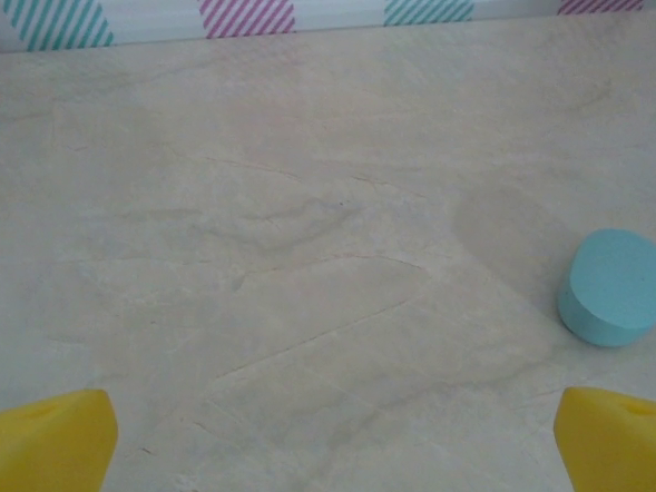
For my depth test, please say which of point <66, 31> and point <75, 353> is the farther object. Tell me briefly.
As for point <66, 31> and point <75, 353>, the farther away is point <66, 31>.
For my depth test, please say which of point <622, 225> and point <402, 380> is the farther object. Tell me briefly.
Comparing point <402, 380> and point <622, 225>, the more distant object is point <622, 225>.
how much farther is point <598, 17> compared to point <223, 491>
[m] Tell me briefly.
The distance from the camera to point <598, 17> exceeds that to point <223, 491> by 0.239 m.
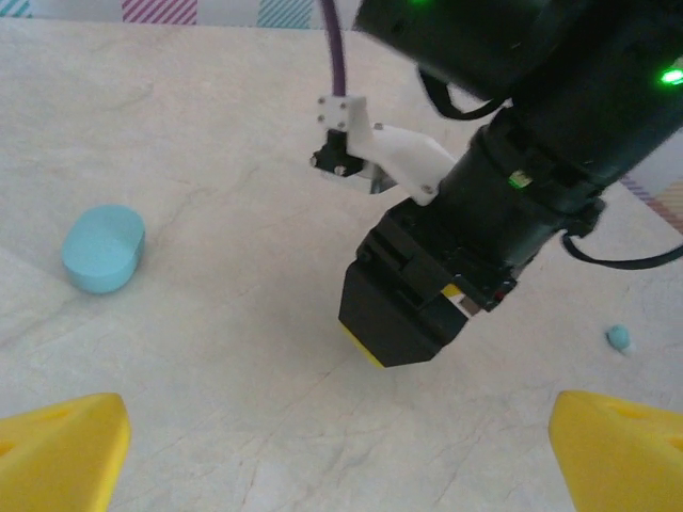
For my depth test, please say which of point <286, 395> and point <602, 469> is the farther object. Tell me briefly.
As for point <286, 395> and point <602, 469>, the farther away is point <286, 395>.
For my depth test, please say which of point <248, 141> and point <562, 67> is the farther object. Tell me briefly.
Comparing point <562, 67> and point <248, 141>, the more distant object is point <248, 141>.
